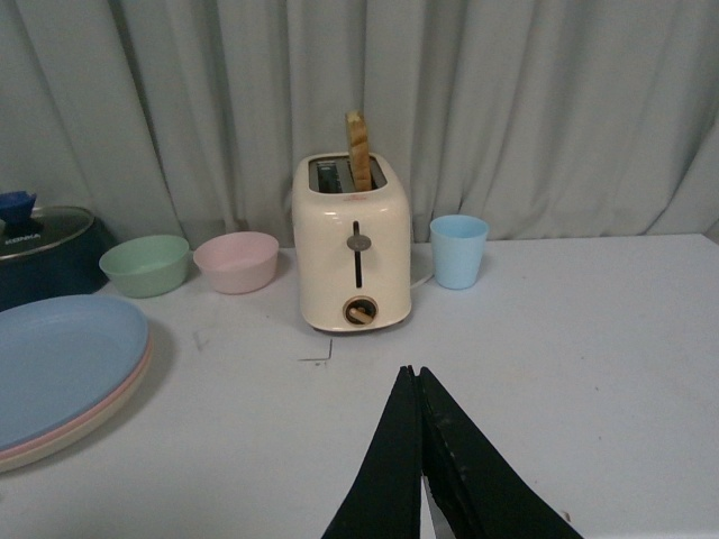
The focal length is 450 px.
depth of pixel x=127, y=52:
57 cm
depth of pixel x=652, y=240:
72 cm
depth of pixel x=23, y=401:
45 cm
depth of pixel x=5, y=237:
57 cm
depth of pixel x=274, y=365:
49 cm
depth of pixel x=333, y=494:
36 cm
